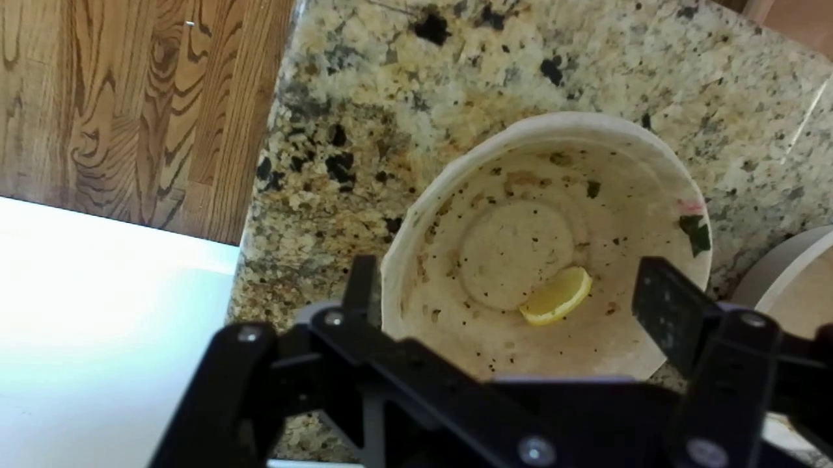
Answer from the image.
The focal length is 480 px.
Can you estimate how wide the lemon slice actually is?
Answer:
2.6 cm.
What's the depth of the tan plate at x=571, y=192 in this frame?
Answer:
32.1 cm.
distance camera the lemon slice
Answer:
33.3 cm.
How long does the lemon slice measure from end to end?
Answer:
5.3 cm.
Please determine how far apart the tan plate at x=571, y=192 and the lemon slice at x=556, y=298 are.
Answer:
7.4 cm.
